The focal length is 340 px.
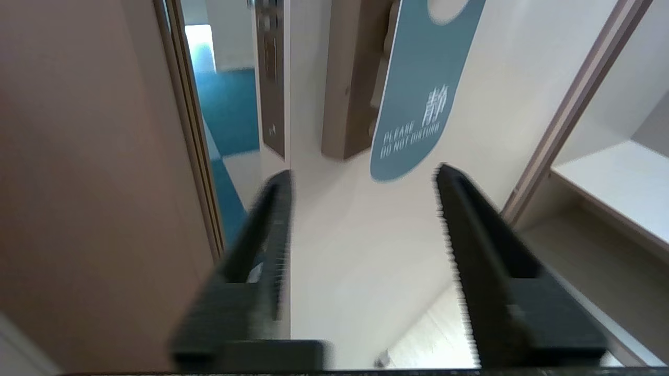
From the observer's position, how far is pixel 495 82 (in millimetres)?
538

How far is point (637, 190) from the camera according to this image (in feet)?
3.124

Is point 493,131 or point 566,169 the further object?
point 566,169

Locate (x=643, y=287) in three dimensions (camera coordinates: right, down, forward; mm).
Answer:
(1058, 333, 1154)

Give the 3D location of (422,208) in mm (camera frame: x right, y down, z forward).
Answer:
(148, 29, 572)

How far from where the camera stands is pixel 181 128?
517 millimetres

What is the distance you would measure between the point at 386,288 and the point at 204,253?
0.384 m

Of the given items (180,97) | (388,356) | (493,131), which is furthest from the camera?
(388,356)

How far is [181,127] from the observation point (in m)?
0.515

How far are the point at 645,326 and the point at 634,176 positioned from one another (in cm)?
48.3

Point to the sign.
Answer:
[420, 100]

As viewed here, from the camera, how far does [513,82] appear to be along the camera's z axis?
592mm

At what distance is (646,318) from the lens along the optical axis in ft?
3.553

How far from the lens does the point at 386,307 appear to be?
750mm

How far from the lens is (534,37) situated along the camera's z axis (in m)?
0.549

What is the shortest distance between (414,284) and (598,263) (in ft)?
2.733

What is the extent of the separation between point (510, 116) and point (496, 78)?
176mm
